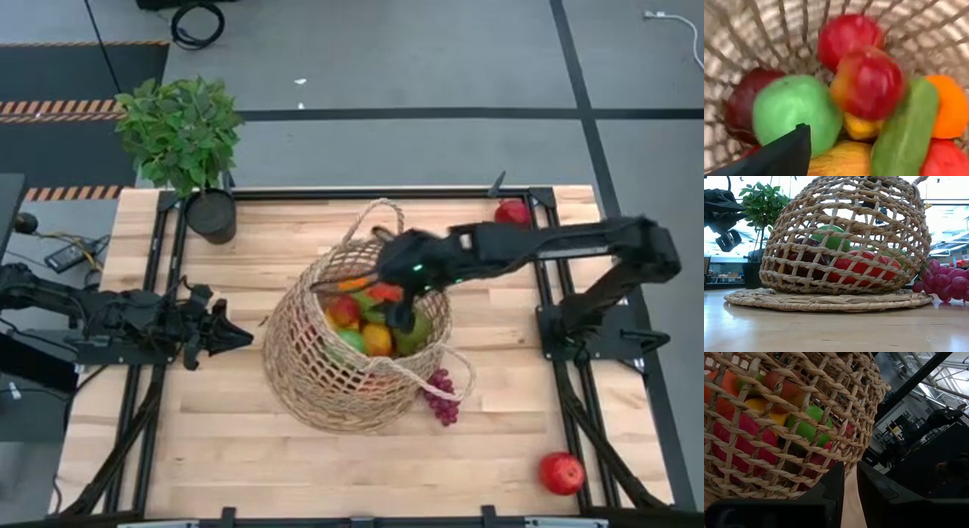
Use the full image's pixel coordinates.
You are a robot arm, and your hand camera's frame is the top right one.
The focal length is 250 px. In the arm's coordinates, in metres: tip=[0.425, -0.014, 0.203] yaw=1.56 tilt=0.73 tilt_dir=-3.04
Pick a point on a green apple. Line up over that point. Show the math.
Green apple: pixel (794, 110)
Spot straight below the gripper: (898, 158)
Error right in the picture ~ -0.086 m
Error up in the picture ~ 0.038 m
Picture right, in the arm's axes = (cos(yaw), sin(yaw)) = (cos(1.56), sin(1.56)) = (0.011, 1.000)
Picture up, in the arm's axes = (-sin(yaw), cos(yaw)) = (-1.000, 0.011)
Move = error right * picture right + error up * picture up = -0.086 * (0.011, 1.000) + 0.038 * (-1.000, 0.011) = (-0.039, -0.086) m
Goal = tip + move = (0.425, -0.014) + (-0.039, -0.086) = (0.386, -0.100) m
Distance to move = sqrt((-0.039)**2 + (-0.086)**2) = 0.094 m
Lined up before the move (within 0.02 m)? 0.094 >= 0.02, so no
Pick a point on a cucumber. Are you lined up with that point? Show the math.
Cucumber: pixel (899, 147)
Spot straight below the gripper: (898, 158)
Error right in the picture ~ 0.001 m
Error up in the picture ~ 0.008 m
Picture right, in the arm's axes = (cos(yaw), sin(yaw)) = (cos(1.56), sin(1.56)) = (0.011, 1.000)
Picture up, in the arm's axes = (-sin(yaw), cos(yaw)) = (-1.000, 0.011)
Move = error right * picture right + error up * picture up = 0.001 * (0.011, 1.000) + 0.008 * (-1.000, 0.011) = (-0.008, 0.001) m
Goal = tip + move = (0.425, -0.014) + (-0.008, 0.001) = (0.417, -0.013) m
Distance to move = sqrt((-0.008)**2 + 0.001**2) = 0.008 m
Lined up (within 0.02 m)? 0.008 < 0.02, so yes
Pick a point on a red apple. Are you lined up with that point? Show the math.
Red apple: pixel (868, 84)
Spot straight below the gripper: (898, 158)
Error right in the picture ~ -0.021 m
Error up in the picture ~ 0.051 m
Picture right, in the arm's axes = (cos(yaw), sin(yaw)) = (cos(1.56), sin(1.56)) = (0.011, 1.000)
Picture up, in the arm's axes = (-sin(yaw), cos(yaw)) = (-1.000, 0.011)
Move = error right * picture right + error up * picture up = -0.021 * (0.011, 1.000) + 0.051 * (-1.000, 0.011) = (-0.051, -0.020) m
Goal = tip + move = (0.425, -0.014) + (-0.051, -0.020) = (0.374, -0.034) m
Distance to move = sqrt((-0.051)**2 + (-0.020)**2) = 0.055 m
Lined up (within 0.02 m)? 0.055 >= 0.02, so no
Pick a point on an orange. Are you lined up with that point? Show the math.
Orange: pixel (951, 106)
Spot straight below the gripper: (898, 158)
Error right in the picture ~ 0.055 m
Error up in the picture ~ 0.055 m
Picture right, in the arm's axes = (cos(yaw), sin(yaw)) = (cos(1.56), sin(1.56)) = (0.011, 1.000)
Picture up, in the arm's axes = (-sin(yaw), cos(yaw)) = (-1.000, 0.011)
Move = error right * picture right + error up * picture up = 0.055 * (0.011, 1.000) + 0.055 * (-1.000, 0.011) = (-0.054, 0.056) m
Goal = tip + move = (0.425, -0.014) + (-0.054, 0.056) = (0.371, 0.042) m
Distance to move = sqrt((-0.054)**2 + 0.056**2) = 0.078 m
Lined up (within 0.02 m)? 0.078 >= 0.02, so no
